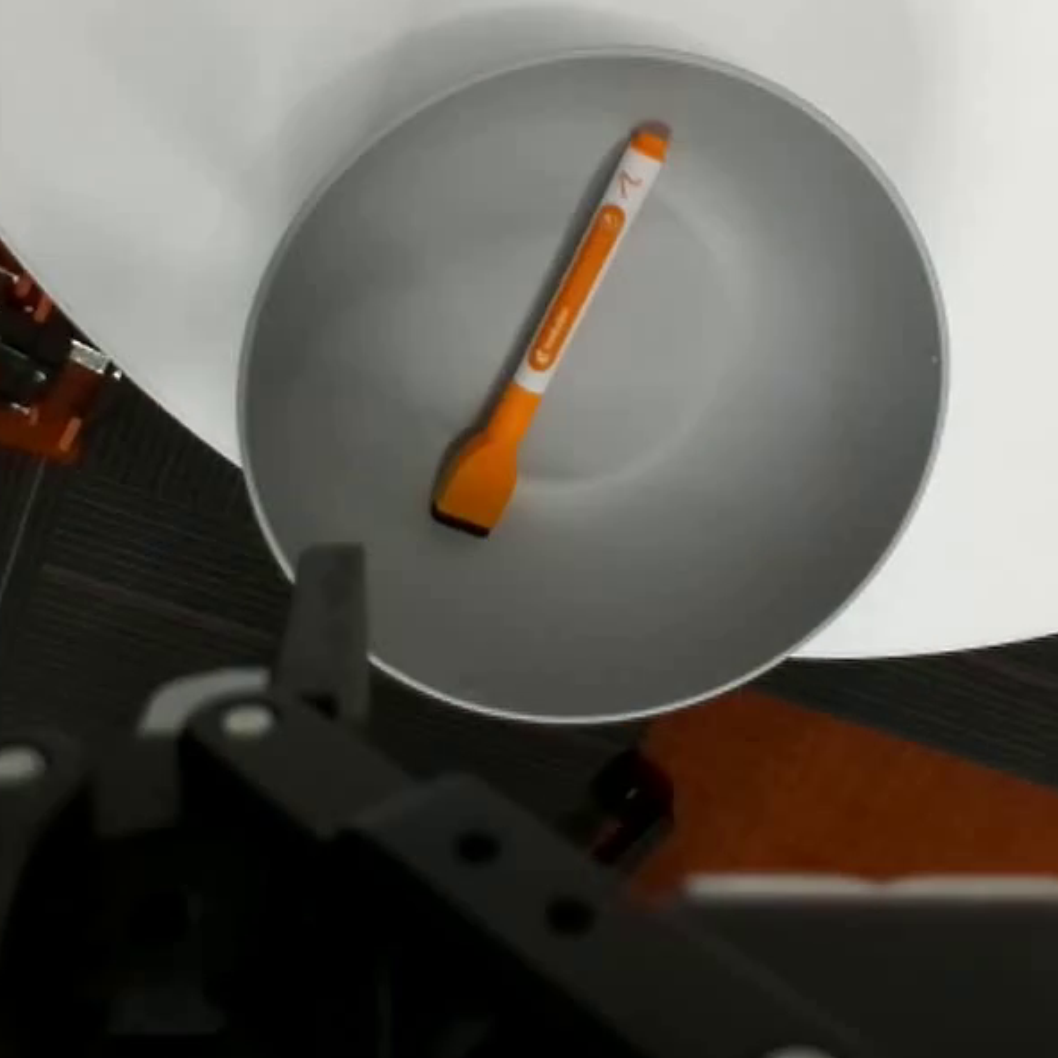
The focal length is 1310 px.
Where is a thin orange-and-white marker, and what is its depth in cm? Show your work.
Pixel: (569, 290)
Edge pixels: (456, 528), (643, 126)
Apparent span = √((643 − 456)² + (528 − 126)²) = 443 px
True span ≈ 11.8 cm
Depth = focal length × true span / apparent span = 1310 × 11.8 / 443 = 34.9 cm
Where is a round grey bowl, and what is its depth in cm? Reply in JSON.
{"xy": [764, 415], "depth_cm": 37.5}
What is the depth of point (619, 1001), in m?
0.075
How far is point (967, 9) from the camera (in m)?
0.348
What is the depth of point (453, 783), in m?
0.099
